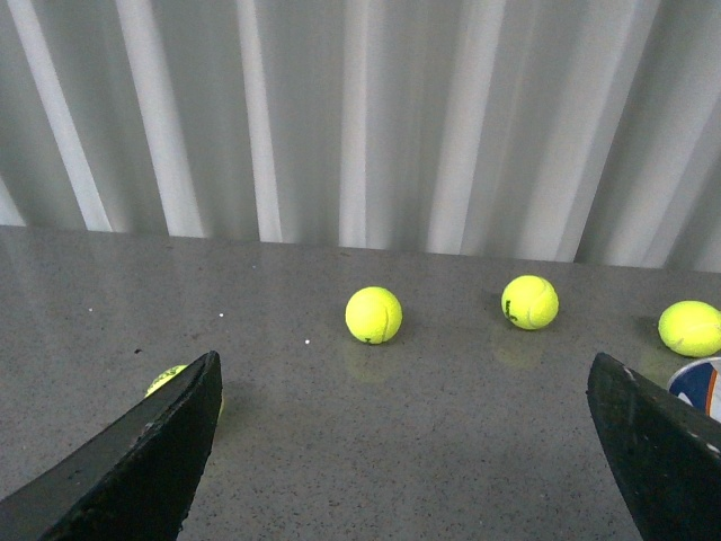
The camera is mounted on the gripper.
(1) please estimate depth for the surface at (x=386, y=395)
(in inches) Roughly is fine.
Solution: 19 inches.
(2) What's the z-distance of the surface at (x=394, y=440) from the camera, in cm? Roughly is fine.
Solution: 42 centimeters.
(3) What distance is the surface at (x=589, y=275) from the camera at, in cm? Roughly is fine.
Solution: 72 centimeters.
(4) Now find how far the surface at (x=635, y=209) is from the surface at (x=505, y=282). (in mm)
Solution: 238 millimeters.
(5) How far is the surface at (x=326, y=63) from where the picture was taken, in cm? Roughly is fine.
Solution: 62 centimeters.
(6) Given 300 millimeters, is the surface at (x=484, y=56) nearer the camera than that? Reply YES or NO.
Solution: NO.
